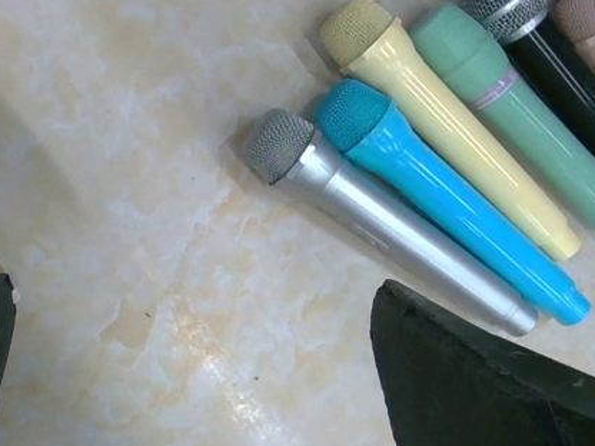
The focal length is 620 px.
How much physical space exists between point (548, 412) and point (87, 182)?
1.178 ft

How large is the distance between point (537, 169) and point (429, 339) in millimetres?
384

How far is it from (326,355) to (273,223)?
0.322 ft

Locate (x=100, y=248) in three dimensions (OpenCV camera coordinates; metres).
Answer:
(-0.131, 0.017, 0.396)

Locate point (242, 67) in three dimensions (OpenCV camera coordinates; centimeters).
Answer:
(-3.9, -10.8, 42.8)

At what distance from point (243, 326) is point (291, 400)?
61mm

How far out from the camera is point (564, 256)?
46.5 cm

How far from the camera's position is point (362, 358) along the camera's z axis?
44.7 cm

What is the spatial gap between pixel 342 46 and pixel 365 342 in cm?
20.2

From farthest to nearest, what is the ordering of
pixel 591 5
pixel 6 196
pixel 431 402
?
1. pixel 591 5
2. pixel 6 196
3. pixel 431 402

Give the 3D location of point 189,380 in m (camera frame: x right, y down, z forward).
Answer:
(-0.073, 0.106, 0.411)

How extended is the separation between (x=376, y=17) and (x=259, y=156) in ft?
0.382

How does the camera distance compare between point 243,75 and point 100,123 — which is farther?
point 243,75

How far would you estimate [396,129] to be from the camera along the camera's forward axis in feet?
1.354

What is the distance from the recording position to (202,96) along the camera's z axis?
1.374ft

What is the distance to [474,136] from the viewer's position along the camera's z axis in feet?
1.444

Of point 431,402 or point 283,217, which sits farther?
point 283,217

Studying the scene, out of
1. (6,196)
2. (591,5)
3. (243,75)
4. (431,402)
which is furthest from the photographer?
(591,5)

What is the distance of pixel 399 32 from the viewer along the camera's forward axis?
41.4 cm

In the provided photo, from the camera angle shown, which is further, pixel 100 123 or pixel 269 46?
pixel 269 46

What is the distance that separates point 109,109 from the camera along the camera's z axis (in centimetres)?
40.0

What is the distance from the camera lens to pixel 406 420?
0.430 ft

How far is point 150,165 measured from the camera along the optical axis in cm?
40.7
